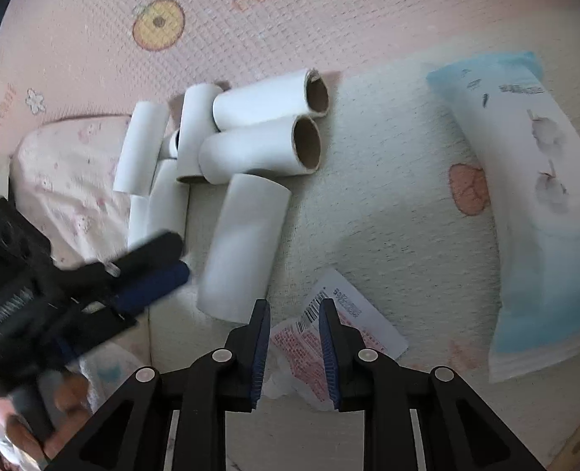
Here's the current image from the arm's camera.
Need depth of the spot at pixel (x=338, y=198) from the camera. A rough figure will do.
~0.17 metres
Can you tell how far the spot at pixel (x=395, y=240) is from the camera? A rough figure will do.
~0.15 metres
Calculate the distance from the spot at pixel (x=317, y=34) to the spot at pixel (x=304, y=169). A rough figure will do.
~0.15 metres
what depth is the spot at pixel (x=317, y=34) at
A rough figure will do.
~0.19 metres
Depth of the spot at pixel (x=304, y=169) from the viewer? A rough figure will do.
~0.17 metres
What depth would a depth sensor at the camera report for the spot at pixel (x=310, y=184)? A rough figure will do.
~0.19 metres
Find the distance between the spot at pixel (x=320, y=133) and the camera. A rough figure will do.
~0.19 metres
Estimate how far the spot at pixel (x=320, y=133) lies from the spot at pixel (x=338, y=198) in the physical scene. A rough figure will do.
~0.06 metres
